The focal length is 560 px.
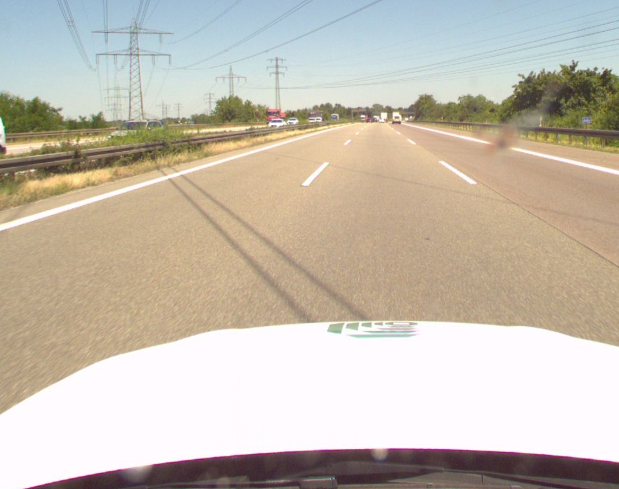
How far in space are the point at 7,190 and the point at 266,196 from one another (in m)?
5.45

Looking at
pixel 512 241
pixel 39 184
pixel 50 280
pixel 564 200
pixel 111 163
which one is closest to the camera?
pixel 50 280

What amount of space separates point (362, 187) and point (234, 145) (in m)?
17.5

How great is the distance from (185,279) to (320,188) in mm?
6785

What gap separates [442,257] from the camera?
6.07 meters

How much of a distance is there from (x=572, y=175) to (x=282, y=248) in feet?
30.6

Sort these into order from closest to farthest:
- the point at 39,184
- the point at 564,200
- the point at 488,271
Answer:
the point at 488,271 < the point at 564,200 < the point at 39,184

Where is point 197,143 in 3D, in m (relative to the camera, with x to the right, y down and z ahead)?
(-4.86, -4.39, 24.67)

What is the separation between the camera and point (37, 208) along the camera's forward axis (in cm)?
1063

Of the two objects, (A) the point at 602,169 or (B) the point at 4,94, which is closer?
(A) the point at 602,169

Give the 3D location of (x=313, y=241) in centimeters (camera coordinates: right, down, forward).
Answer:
(7, -6, 712)

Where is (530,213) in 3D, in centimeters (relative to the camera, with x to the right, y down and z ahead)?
(342, -44, 841)

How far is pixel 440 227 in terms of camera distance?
7.63 m

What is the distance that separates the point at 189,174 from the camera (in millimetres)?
16013

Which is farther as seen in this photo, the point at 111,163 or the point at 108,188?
the point at 111,163

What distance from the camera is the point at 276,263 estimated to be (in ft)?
20.4

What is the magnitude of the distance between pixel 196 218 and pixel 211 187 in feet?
13.1

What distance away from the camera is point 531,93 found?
44591mm

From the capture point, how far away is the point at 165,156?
21.1 metres

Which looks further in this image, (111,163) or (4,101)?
(4,101)

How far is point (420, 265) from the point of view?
5713 millimetres

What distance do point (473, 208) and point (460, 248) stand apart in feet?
9.49

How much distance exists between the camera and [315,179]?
13.7 metres
